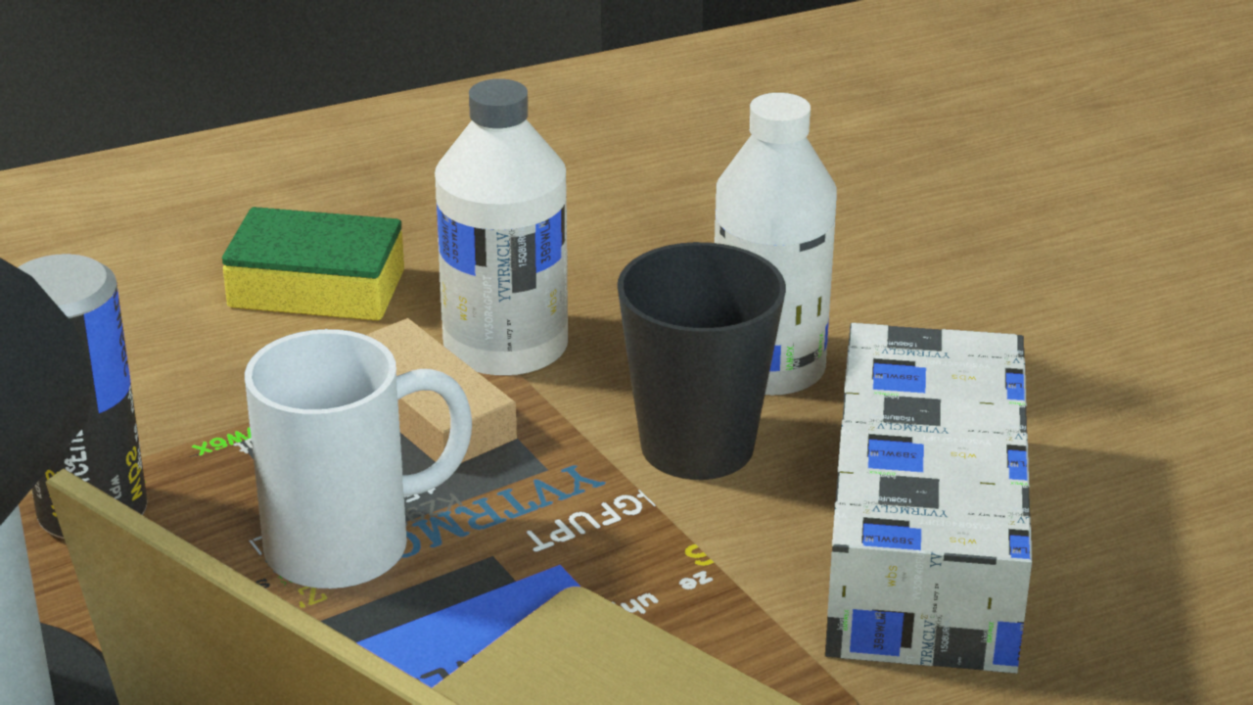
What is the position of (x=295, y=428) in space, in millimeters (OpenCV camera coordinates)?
(-148, 34, 1017)

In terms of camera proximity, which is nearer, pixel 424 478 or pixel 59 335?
pixel 59 335

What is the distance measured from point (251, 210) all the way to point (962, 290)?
1.332 ft

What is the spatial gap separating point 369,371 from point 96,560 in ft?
1.010

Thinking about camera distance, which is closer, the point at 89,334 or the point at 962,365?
the point at 89,334

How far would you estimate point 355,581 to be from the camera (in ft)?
3.503

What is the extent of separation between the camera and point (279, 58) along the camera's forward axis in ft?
11.288

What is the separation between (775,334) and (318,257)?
0.930 feet

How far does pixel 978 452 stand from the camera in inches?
41.40

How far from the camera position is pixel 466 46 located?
11.405ft

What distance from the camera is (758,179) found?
45.12 inches

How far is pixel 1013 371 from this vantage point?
110.7 cm

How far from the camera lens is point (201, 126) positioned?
3258 mm

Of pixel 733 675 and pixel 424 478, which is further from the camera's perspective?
pixel 424 478

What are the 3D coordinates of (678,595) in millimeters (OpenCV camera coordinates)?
(24, 113, 1063)

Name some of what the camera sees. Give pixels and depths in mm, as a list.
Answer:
- box [931, 500]: 1021 mm
- mug [338, 454]: 1026 mm

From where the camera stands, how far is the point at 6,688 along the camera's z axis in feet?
2.949

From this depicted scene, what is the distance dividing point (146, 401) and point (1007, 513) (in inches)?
18.16
